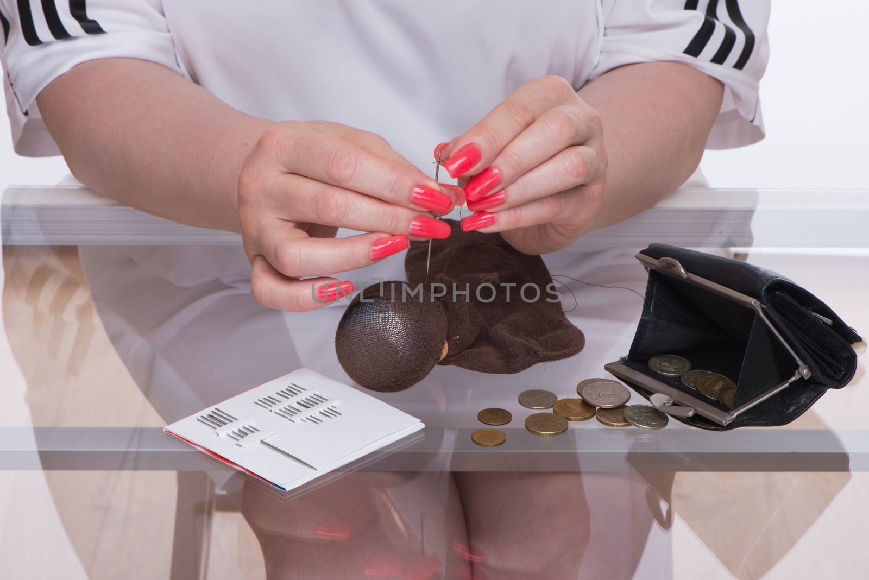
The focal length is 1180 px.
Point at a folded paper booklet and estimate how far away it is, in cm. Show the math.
Location: (294, 428)
Edge pixels: (166, 430), (419, 420)
Size in pixels = sqrt((419 - 166)^2 + (430 - 420)^2) = 253 px
Actual size ≈ 12.9 cm
Distance = focal length * actual size / size in pixels = 1180 * 12.9 / 253 = 60.2 cm
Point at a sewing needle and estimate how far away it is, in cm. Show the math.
Location: (433, 213)
Edge pixels: (427, 275), (439, 149)
Size in pixels = sqrt((439 - 427)^2 + (275 - 149)^2) = 127 px
Actual size ≈ 6.8 cm
Distance = focal length * actual size / size in pixels = 1180 * 6.8 / 127 = 63.2 cm
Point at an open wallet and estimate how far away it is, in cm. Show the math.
Location: (734, 339)
Edge pixels: (642, 315), (852, 372)
Size in pixels = sqrt((852 - 642)^2 + (372 - 315)^2) = 218 px
Actual size ≈ 11.4 cm
Distance = focal length * actual size / size in pixels = 1180 * 11.4 / 218 = 61.7 cm
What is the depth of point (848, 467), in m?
0.60
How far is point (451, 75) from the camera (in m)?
0.84
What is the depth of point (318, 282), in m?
0.63
